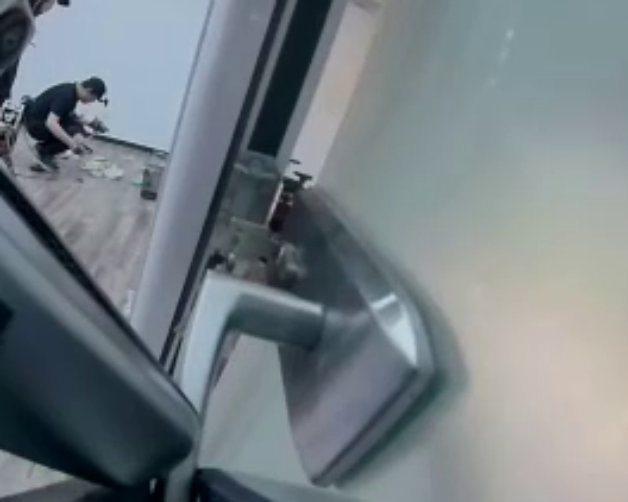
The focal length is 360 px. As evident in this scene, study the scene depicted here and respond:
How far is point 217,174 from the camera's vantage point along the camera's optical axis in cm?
21.6

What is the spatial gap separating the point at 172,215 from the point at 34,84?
4833 mm

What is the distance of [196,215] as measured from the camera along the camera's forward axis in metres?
0.22

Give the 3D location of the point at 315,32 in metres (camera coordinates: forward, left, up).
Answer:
(0.213, -0.008, 0.133)

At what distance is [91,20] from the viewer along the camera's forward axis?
131.05 inches

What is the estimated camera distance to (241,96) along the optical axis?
0.20m

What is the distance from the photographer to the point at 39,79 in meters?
3.29

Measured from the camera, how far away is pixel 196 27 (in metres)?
3.69

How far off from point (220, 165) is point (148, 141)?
14.625 ft

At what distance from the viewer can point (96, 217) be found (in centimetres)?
215.9

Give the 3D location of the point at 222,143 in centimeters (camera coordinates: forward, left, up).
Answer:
(20.9, 5.2, 6.5)

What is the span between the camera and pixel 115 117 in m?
3.78

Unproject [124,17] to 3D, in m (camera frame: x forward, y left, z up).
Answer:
(3.434, 1.950, 2.812)

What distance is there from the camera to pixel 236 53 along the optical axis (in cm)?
19.2

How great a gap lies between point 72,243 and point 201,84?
2.03m
